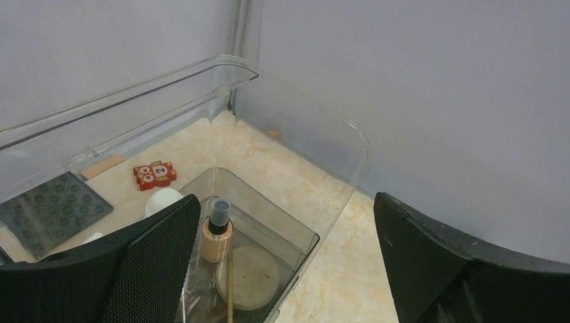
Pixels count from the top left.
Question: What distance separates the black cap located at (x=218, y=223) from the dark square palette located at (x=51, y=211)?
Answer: 33.0 centimeters

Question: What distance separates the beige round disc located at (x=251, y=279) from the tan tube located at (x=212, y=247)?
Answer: 9.3 centimeters

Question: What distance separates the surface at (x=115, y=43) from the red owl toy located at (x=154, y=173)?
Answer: 23.4 centimeters

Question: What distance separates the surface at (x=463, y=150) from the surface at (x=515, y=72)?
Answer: 16.5 centimeters

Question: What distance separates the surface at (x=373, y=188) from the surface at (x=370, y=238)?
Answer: 15.4 centimeters

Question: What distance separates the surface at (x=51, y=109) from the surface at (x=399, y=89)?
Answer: 61.6 centimeters

